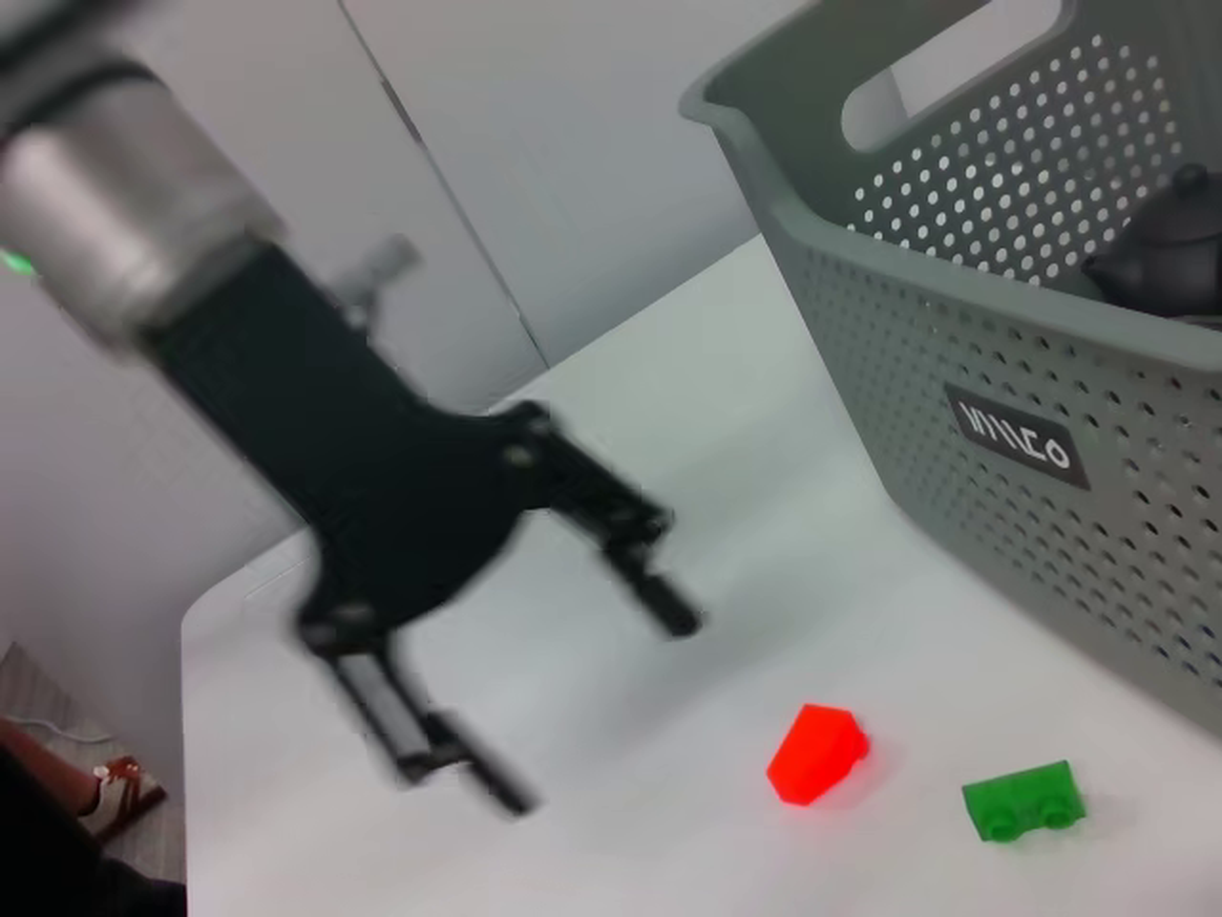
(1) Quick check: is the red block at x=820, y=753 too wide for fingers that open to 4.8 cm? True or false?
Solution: False
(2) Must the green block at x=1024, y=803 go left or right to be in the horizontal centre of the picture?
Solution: left
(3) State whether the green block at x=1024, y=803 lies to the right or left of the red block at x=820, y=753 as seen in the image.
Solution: right
